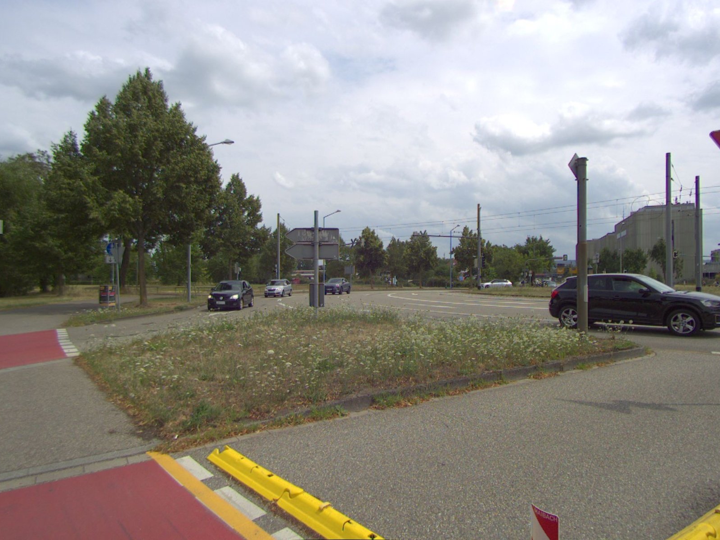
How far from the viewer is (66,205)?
20.1 metres

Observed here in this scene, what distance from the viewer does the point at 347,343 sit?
8494 mm

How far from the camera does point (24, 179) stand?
1279 inches

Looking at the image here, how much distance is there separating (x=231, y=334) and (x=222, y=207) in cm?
3446

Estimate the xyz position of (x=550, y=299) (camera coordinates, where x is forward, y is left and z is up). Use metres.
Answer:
(13.48, -5.73, -0.86)

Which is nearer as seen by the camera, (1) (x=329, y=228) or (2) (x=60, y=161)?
(1) (x=329, y=228)

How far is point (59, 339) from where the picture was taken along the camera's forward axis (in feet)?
34.1

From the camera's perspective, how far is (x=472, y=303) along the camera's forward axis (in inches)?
833

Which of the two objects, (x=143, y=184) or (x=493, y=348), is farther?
(x=143, y=184)

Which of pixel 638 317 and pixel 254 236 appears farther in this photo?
pixel 254 236

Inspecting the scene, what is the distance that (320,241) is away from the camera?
14.4 meters

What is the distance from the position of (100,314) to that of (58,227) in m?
6.72

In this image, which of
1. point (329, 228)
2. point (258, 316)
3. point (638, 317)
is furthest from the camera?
point (329, 228)

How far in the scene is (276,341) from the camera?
788cm

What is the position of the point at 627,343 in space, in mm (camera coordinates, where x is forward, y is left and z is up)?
(8536, -5091, -1334)

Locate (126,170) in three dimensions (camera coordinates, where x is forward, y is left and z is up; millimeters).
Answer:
(22377, 11944, 4883)

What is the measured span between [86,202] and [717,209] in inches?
841

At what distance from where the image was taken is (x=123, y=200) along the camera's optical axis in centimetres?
1945

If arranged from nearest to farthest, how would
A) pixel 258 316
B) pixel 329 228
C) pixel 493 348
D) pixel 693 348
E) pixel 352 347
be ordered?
pixel 493 348 → pixel 352 347 → pixel 693 348 → pixel 258 316 → pixel 329 228

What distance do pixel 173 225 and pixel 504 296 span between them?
63.7 feet

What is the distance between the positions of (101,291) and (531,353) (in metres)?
18.9

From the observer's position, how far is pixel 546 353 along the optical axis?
24.0ft

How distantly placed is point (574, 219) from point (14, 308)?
2315 centimetres
